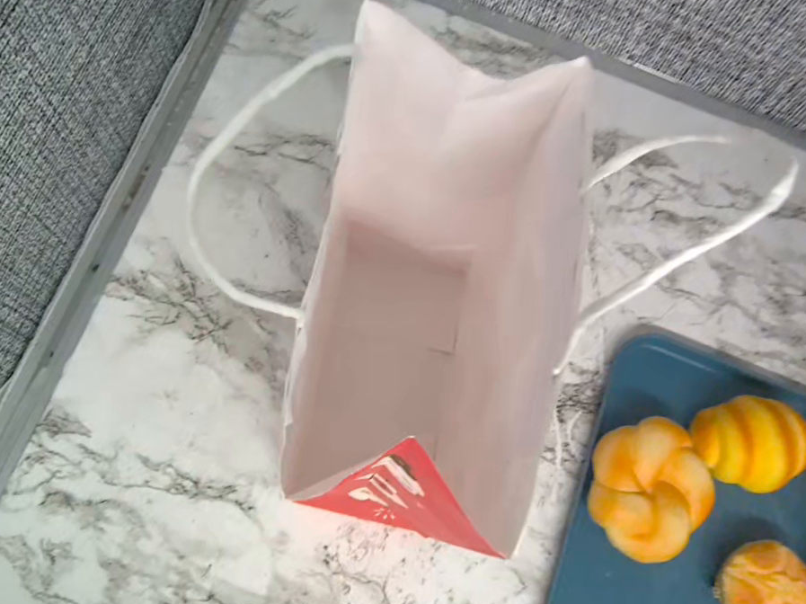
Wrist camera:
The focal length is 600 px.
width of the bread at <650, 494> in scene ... 0.087 m
